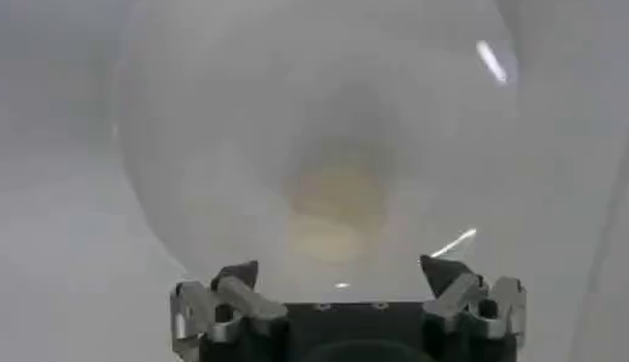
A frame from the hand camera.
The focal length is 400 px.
Let me know the depth of pixel x=326, y=123. Use a full sentence.
=> Relative to the camera, pixel x=326, y=123 sits at a depth of 30.6 cm.
Let me know the depth of pixel x=113, y=108. Use a full sentence.
=> Relative to the camera, pixel x=113, y=108 sits at a depth of 26.9 cm.
Let me know the depth of pixel x=27, y=322. Use a full sentence.
=> Relative to the camera, pixel x=27, y=322 sits at a depth of 27.7 cm.
